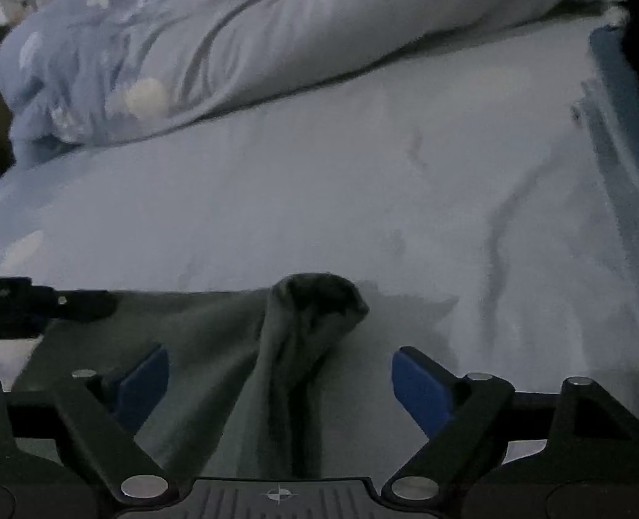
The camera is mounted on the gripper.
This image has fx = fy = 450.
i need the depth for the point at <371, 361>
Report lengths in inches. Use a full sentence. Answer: The z-distance from the camera to the point at <371, 361> is 9.1 in.
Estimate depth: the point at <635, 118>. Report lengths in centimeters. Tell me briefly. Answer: The point at <635, 118> is at a depth of 19.2 cm.
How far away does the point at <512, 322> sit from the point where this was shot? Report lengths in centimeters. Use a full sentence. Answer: In this image, the depth of the point at <512, 322> is roughly 21.9 cm.
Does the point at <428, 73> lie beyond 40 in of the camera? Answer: no
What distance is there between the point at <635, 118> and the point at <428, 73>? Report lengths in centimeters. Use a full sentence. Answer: In the real scene, the point at <635, 118> and the point at <428, 73> are separated by 34.4 cm, point to point.
